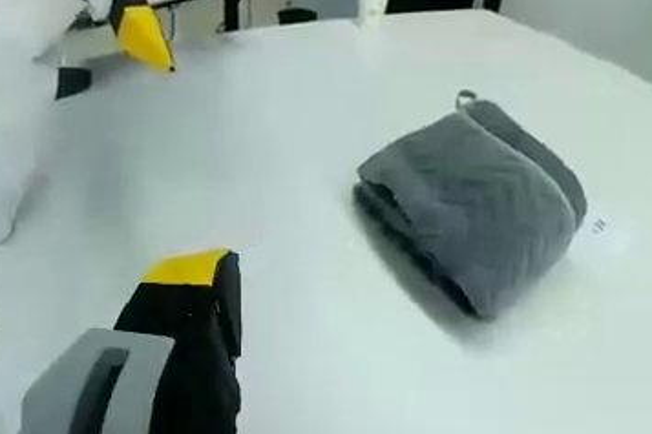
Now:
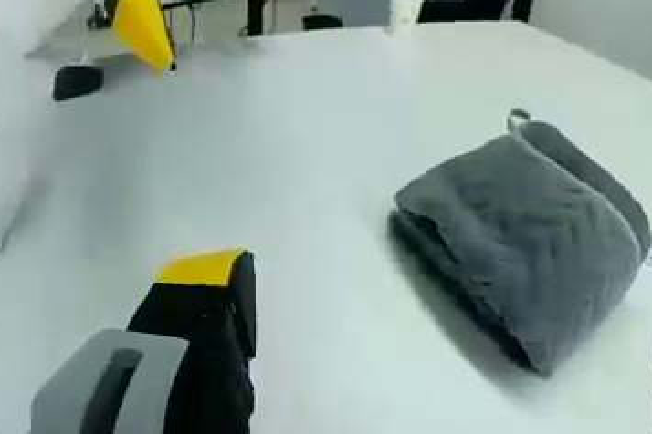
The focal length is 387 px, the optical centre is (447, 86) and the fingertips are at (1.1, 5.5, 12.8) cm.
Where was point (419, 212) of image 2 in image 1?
[377, 181]
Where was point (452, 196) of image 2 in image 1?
[405, 166]
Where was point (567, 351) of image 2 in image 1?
[506, 299]
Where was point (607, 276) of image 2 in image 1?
[540, 233]
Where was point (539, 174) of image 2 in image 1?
[479, 144]
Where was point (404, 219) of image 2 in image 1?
[367, 190]
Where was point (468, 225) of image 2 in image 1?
[417, 190]
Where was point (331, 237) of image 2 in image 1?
[303, 209]
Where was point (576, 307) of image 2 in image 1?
[512, 258]
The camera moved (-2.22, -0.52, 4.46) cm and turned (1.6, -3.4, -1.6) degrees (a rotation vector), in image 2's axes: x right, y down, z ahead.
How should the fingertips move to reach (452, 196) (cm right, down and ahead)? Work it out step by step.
Same point in image 1: (405, 166)
Lens distortion: too large to triangulate
Depth by eye ≈ 27.1 cm
Right of the camera ≈ 0.4 cm
Down from the camera ≈ 8.0 cm
From the fingertips = (right, down, depth) − fingertips = (0.4, 8.0, 27.1) − (1.1, 5.5, 12.8) = (-0.7, 2.5, 14.3) cm
Between the fingers? no
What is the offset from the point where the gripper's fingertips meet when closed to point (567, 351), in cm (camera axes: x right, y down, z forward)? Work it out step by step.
Same point in image 1: (506, 299)
Lens distortion: too large to triangulate
Depth by eye ≈ 19.0 cm
Right of the camera ≈ 7.4 cm
Down from the camera ≈ 16.4 cm
From the fingertips = (right, down, depth) − fingertips = (7.4, 16.4, 19.0) − (1.1, 5.5, 12.8) = (6.3, 10.9, 6.2) cm
Between the fingers? no
